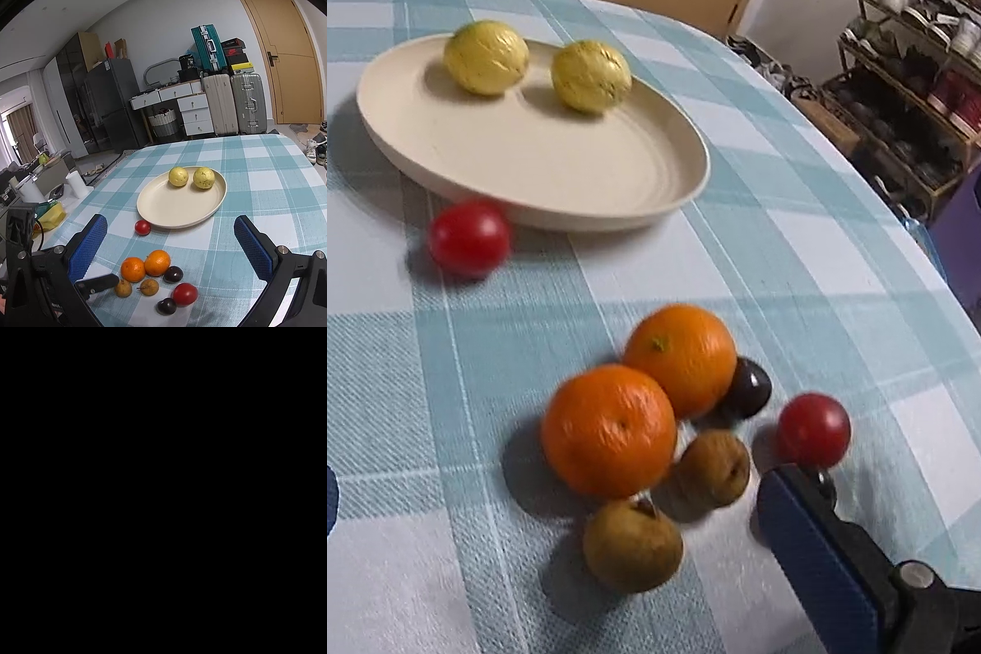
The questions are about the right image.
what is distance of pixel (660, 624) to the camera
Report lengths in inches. Depth: 6.2 in.
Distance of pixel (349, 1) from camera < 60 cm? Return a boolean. True
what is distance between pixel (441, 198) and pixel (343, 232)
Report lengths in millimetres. The distance is about 57 mm.
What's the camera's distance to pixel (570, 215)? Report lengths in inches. Looks like 8.8 in.
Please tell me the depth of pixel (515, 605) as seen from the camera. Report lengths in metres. 0.141 m, roughly.
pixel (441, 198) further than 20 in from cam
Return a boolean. False
